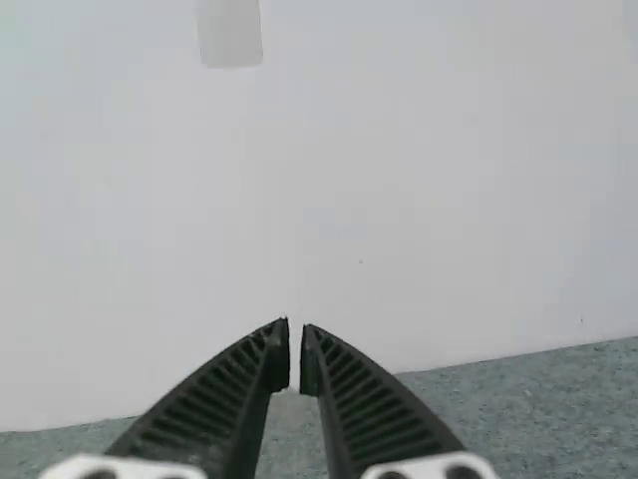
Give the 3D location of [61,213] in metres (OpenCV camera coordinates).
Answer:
(-0.238, -0.024, 0.403)

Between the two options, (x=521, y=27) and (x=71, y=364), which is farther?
(x=71, y=364)

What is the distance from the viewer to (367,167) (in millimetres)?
392

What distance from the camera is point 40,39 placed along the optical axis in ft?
1.13

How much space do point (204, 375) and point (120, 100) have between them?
0.34 m

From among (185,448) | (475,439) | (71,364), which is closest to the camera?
(185,448)

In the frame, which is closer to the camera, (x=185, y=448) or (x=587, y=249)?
(x=185, y=448)

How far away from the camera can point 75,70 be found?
1.164ft

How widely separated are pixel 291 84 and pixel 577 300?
335 mm

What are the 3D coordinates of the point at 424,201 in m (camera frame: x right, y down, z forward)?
(0.086, -0.035, 0.402)

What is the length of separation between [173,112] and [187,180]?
0.189 ft

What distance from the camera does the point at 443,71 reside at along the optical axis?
0.36 meters

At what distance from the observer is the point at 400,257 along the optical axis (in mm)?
420

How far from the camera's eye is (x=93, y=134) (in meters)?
0.38

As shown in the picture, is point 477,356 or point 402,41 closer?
point 402,41

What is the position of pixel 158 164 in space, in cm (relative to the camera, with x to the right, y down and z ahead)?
(-14.8, -6.6, 39.1)

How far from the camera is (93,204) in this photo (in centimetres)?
40.1

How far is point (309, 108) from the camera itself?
37.4cm

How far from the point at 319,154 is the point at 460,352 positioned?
0.24m

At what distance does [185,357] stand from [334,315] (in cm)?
15.5

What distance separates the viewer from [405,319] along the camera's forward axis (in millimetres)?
440

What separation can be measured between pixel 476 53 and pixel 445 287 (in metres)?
0.21

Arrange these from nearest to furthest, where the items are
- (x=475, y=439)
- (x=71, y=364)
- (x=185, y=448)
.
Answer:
(x=185, y=448) → (x=475, y=439) → (x=71, y=364)
